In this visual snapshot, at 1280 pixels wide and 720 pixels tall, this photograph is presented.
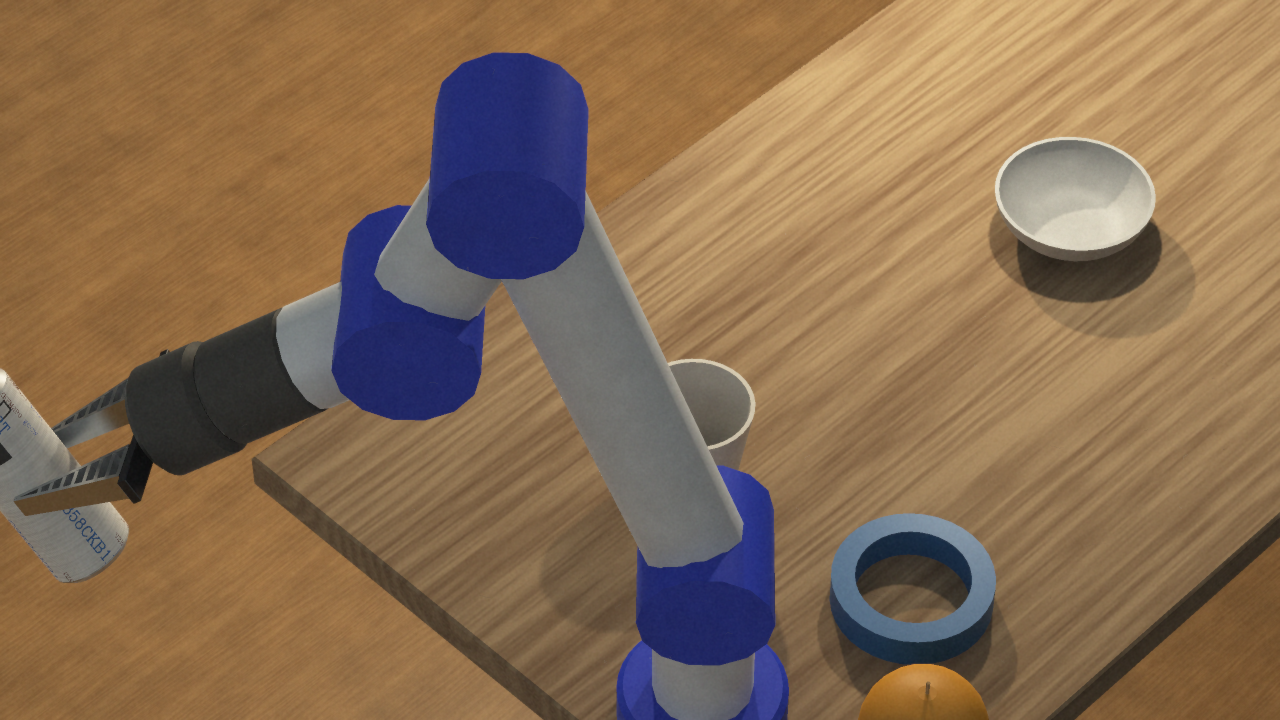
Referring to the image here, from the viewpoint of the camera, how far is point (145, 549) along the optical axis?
3287 millimetres

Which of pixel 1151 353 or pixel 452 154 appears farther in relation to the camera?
pixel 1151 353

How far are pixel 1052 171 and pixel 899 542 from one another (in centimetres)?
36.9

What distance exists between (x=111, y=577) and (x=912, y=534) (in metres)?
1.152

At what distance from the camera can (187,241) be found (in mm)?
3555

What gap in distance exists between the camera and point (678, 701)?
7.208 ft

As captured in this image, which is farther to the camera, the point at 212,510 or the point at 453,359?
the point at 212,510

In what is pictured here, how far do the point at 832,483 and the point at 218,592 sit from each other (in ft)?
3.339

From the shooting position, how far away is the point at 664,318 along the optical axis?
2.488 m

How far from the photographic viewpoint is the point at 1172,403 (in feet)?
7.990

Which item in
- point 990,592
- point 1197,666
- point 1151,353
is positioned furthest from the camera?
point 1197,666

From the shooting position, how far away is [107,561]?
209.6 centimetres

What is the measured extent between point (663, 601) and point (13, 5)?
6.235 ft

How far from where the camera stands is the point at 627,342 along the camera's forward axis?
6.444 feet

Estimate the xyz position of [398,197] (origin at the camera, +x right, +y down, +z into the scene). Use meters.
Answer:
(-0.245, -0.165, 3.597)

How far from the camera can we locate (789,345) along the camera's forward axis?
97.27 inches

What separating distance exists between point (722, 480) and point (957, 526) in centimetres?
29.3

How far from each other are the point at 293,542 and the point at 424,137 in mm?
548

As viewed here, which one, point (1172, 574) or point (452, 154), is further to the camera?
point (1172, 574)

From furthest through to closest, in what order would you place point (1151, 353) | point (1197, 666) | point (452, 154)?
point (1197, 666)
point (1151, 353)
point (452, 154)

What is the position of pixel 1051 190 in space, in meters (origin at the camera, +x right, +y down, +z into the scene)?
(0.298, -0.123, 2.565)

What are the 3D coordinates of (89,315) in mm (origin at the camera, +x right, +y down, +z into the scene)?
(-541, -44, 3486)

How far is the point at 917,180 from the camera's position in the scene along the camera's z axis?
8.466ft
